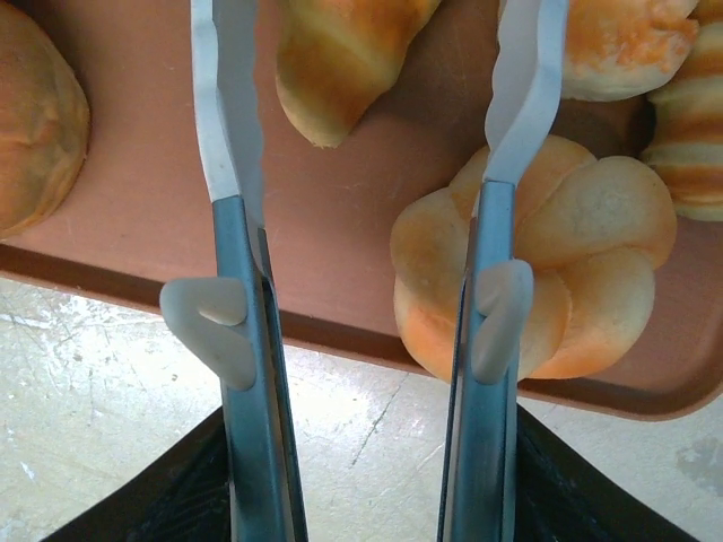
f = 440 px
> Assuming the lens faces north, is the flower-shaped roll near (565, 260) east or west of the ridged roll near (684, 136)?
west
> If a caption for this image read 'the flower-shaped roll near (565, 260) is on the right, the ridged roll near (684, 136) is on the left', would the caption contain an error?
yes
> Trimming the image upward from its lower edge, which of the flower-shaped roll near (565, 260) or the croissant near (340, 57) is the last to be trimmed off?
the croissant
